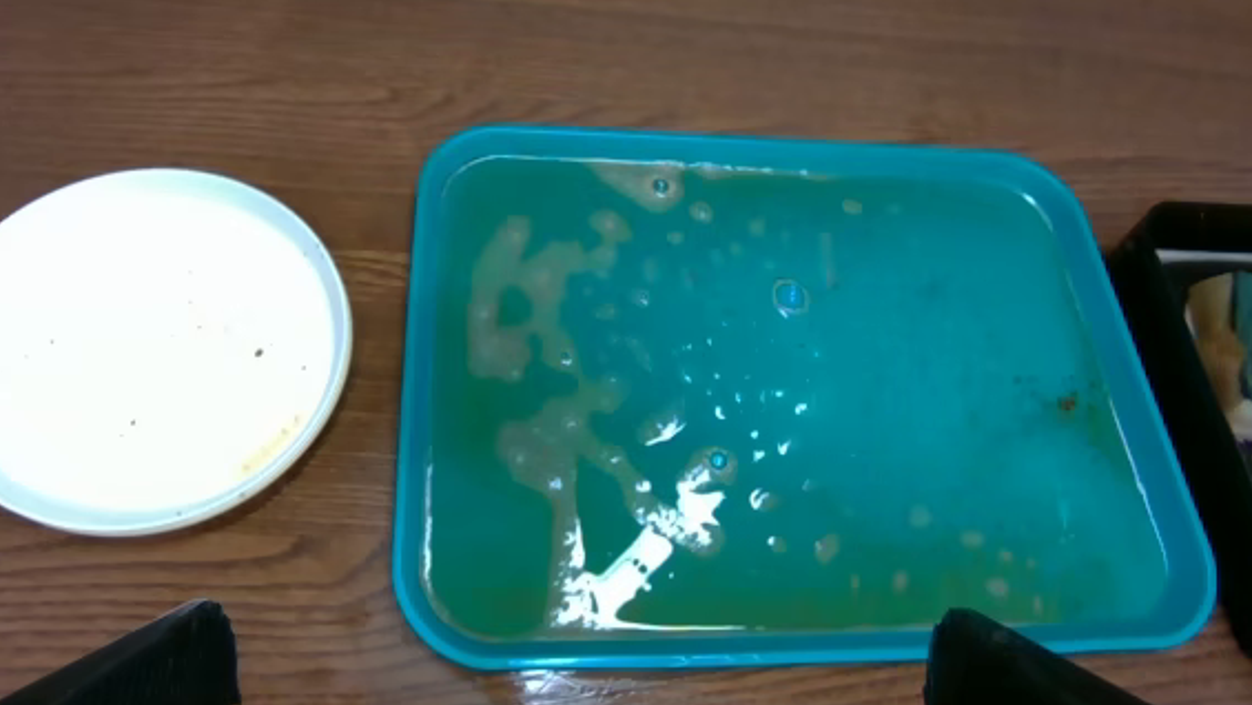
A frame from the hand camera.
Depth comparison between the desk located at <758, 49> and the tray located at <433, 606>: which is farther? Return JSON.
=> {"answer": "desk"}
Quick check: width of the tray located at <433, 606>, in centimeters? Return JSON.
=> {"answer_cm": 41}
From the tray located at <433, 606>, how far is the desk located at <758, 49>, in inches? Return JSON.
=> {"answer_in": 17}
